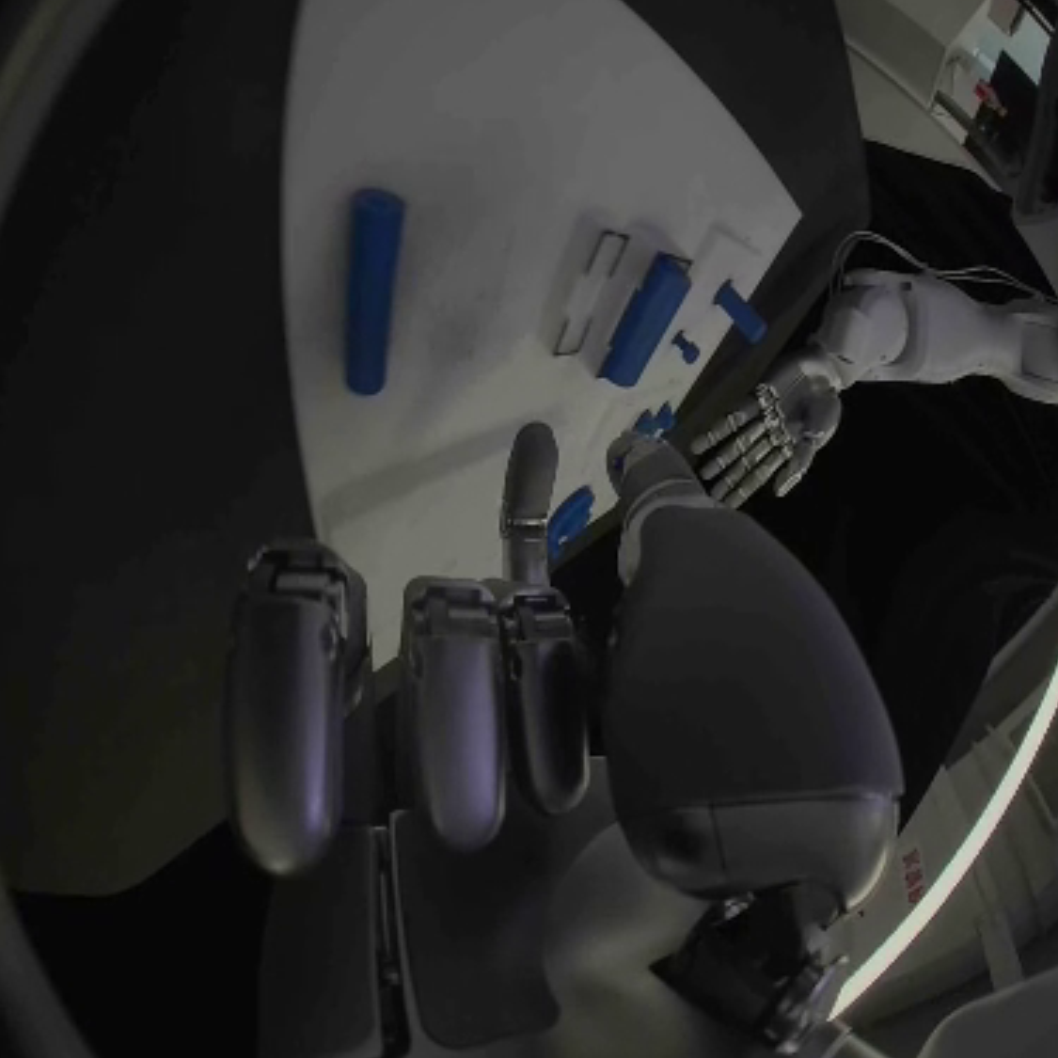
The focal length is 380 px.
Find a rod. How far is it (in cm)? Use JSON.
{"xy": [373, 286], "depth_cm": 8.1}
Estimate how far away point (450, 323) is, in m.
0.125
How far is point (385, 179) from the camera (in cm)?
7.4
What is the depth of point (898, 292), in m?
0.319
